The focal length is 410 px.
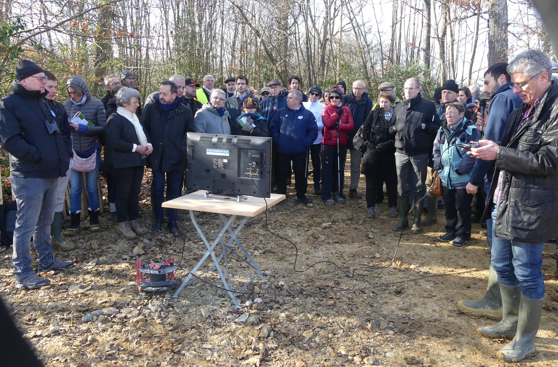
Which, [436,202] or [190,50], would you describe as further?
[190,50]

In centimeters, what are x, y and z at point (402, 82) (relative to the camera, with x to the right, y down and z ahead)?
(396, -323, 1312)

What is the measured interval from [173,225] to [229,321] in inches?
101

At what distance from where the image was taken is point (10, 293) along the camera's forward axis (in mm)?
4062

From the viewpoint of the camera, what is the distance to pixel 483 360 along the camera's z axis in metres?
3.08

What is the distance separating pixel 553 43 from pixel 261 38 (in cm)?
1401

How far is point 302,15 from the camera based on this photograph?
51.4 feet

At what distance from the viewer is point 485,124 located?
579 centimetres

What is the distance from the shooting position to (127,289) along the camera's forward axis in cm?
418

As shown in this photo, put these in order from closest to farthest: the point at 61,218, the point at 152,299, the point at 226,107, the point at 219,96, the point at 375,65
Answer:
the point at 152,299 < the point at 61,218 < the point at 219,96 < the point at 226,107 < the point at 375,65

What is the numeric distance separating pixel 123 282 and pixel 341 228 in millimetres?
3296

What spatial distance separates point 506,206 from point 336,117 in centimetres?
448

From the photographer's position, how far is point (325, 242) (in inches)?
226

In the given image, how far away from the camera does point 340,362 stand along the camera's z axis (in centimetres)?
309

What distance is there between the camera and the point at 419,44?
729 inches

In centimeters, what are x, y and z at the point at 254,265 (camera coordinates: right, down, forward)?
(-26, 89, 444)

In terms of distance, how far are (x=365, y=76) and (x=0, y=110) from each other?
39.3ft

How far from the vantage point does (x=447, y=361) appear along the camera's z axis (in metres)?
3.07

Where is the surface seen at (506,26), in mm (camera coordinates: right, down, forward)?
(5875, -4057, 10617)

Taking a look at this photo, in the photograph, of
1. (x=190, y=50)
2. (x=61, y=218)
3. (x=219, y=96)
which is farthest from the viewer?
(x=190, y=50)

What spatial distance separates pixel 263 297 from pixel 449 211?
3064 mm

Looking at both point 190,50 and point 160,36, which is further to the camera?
point 190,50

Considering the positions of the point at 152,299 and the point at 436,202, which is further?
the point at 436,202
